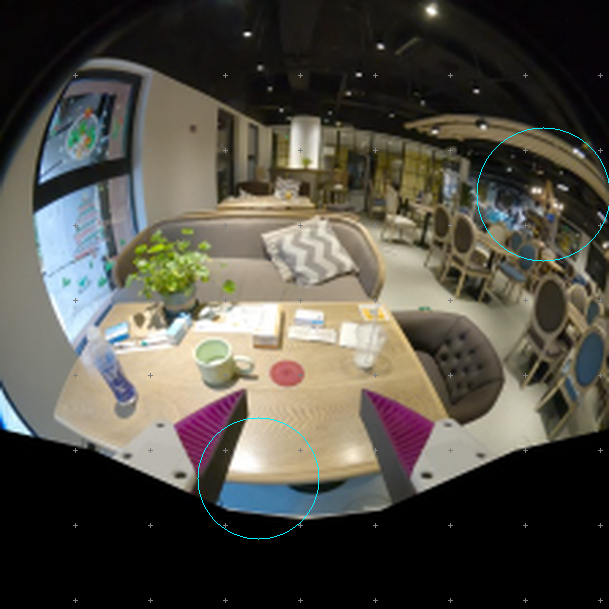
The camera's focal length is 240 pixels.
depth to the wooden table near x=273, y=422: 0.488 metres
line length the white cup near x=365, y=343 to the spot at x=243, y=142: 5.075 metres
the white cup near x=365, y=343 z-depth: 0.595 metres
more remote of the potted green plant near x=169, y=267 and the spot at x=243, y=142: the spot at x=243, y=142
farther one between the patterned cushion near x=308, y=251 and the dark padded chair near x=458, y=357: the patterned cushion
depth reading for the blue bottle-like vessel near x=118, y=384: 0.414 metres
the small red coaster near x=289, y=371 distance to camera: 0.621 metres
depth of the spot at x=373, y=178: 5.515 metres
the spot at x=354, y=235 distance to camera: 1.590 metres
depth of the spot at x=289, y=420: 0.497 metres
